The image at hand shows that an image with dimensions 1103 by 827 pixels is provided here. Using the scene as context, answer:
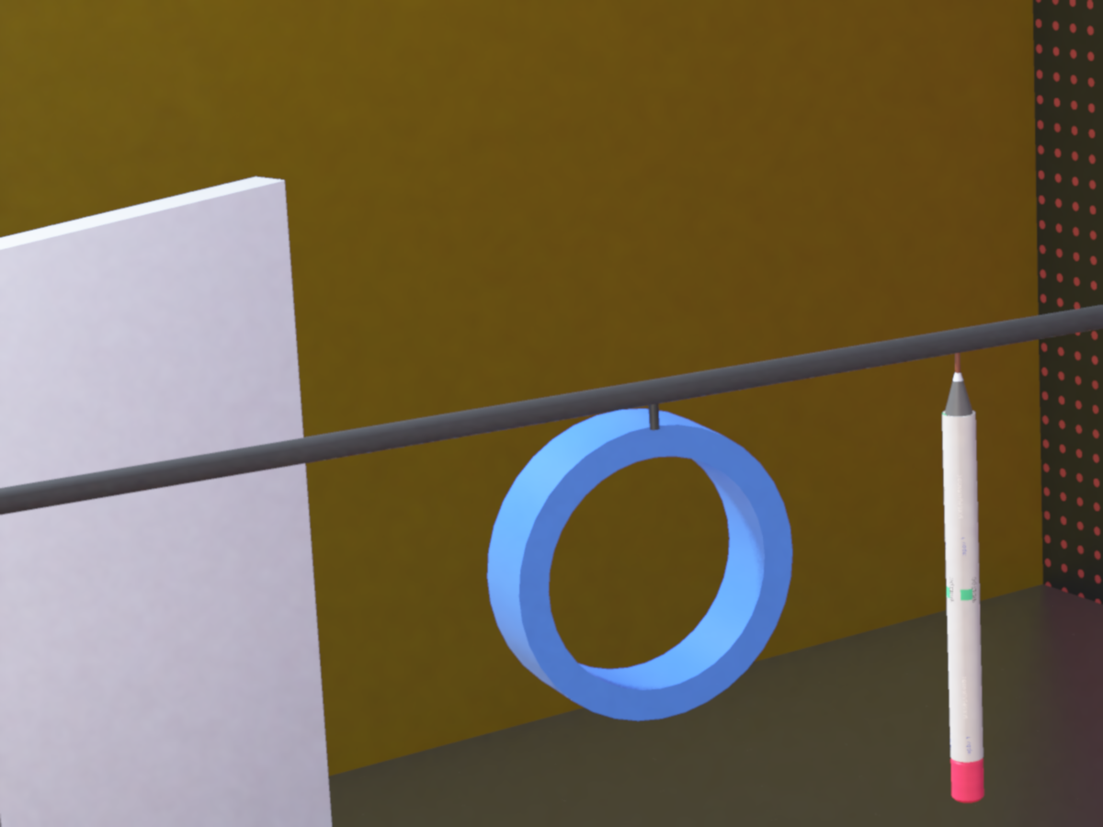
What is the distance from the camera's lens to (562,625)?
4.676 metres

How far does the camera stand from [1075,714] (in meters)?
4.591

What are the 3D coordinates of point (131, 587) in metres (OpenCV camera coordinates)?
(-0.198, 0.082, 1.619)

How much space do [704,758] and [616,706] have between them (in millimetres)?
3444

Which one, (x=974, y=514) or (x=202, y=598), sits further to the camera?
(x=202, y=598)

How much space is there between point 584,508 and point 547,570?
11.805ft

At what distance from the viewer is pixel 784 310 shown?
188.37 inches

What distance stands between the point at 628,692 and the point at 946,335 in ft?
0.505

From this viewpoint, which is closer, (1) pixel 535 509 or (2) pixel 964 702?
(1) pixel 535 509

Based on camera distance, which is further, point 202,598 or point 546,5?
point 546,5

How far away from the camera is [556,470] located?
1.064 meters

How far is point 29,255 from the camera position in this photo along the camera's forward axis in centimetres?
154.6

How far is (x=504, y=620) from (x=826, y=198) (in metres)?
3.750

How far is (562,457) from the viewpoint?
106.8cm

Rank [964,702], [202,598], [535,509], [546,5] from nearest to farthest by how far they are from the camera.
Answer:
1. [535,509]
2. [964,702]
3. [202,598]
4. [546,5]

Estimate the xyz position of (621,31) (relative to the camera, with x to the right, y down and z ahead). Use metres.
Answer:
(0.093, -0.506, 4.550)

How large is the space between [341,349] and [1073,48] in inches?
47.09

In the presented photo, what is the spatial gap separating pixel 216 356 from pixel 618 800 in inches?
109.85

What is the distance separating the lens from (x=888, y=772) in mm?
4419

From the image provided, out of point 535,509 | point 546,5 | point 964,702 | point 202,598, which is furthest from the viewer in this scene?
point 546,5

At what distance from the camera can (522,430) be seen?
15.028 ft

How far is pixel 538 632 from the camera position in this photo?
1066 millimetres

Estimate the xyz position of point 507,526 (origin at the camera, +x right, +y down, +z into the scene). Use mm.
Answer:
(-14, 35, 1071)
